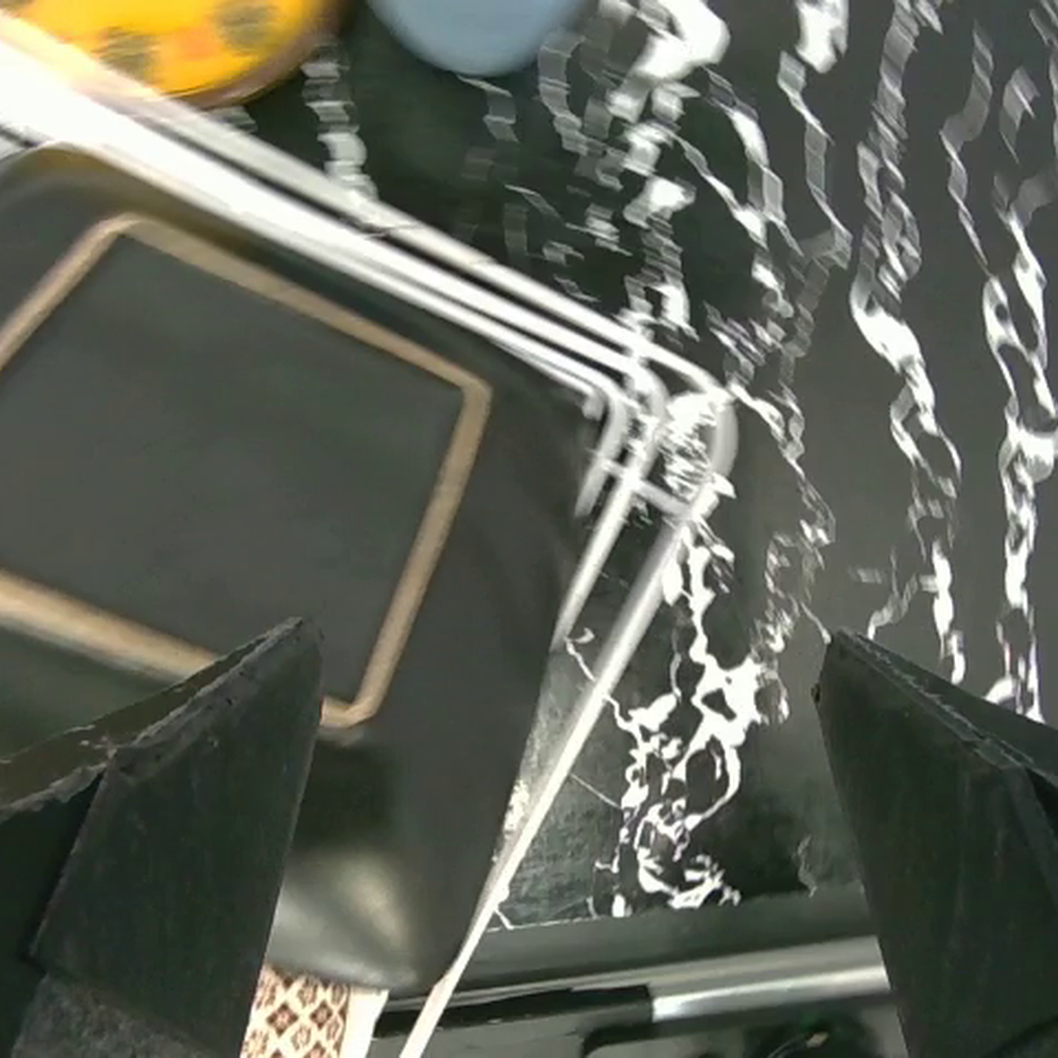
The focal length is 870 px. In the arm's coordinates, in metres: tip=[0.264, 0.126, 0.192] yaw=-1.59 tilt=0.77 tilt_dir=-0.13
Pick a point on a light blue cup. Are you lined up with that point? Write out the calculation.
Light blue cup: pixel (481, 38)
Spot straight below the gripper: (537, 585)
Offset right in the image ≈ -0.011 m
Offset up in the image ≈ 0.160 m
Image right, in the arm's axes = (cos(yaw), sin(yaw)) = (cos(-1.59), sin(-1.59)) = (-0.019, -1.000)
Image up, in the arm's axes = (-sin(yaw), cos(yaw)) = (1.000, -0.019)
Move = offset right · image right + offset up · image up = -0.011 · (-0.019, -1.000) + 0.160 · (1.000, -0.019) = (0.160, 0.008) m
Target = tip + move = (0.264, 0.126) + (0.160, 0.008) = (0.424, 0.134) m
Distance to move = √(0.160² + 0.008²) = 0.160 m
Lined up (within 0.02 m)? 0.160 ≥ 0.02, so no
